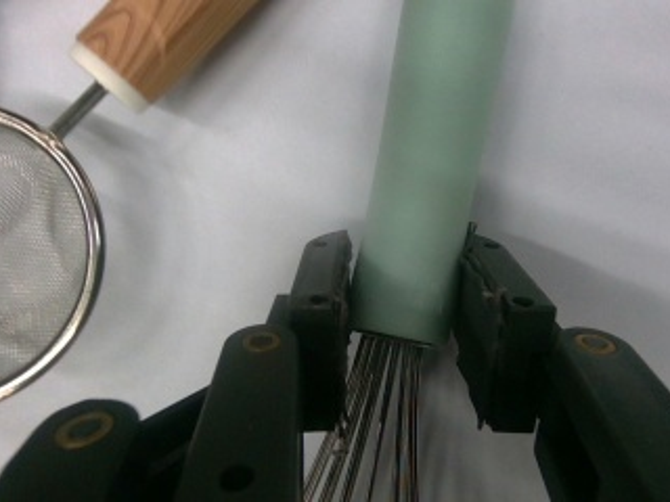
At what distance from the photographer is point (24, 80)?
0.451ft

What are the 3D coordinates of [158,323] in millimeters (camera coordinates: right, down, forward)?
(-48, 20, 126)

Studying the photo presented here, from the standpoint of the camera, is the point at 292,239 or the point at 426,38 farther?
the point at 292,239

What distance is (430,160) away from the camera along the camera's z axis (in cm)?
8.4

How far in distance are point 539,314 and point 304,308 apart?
1.47 inches

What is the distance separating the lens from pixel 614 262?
0.358 ft

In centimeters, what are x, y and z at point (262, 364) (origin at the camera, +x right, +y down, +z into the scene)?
(-1.0, 1.6, 6.6)

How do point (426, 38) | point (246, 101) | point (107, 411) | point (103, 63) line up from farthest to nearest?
point (246, 101), point (103, 63), point (426, 38), point (107, 411)

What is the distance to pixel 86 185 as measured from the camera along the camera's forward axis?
0.11 metres

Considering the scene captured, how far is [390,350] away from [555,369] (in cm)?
3.4

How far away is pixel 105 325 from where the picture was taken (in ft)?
0.42

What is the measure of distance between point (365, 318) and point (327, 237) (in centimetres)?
2.5

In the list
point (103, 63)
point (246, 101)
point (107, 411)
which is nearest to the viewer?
point (107, 411)

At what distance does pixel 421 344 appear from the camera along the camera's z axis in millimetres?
91

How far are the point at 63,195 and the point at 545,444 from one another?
13.5 cm

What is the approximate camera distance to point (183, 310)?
125mm

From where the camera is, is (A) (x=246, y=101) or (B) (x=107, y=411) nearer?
(B) (x=107, y=411)

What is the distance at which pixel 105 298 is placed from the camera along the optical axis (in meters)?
0.13

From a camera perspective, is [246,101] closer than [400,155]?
No

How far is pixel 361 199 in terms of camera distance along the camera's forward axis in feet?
0.39

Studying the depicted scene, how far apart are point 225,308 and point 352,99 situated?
2.58 inches

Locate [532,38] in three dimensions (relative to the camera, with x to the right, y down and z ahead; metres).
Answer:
(0.051, -0.055, 0.115)

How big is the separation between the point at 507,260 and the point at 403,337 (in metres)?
0.03
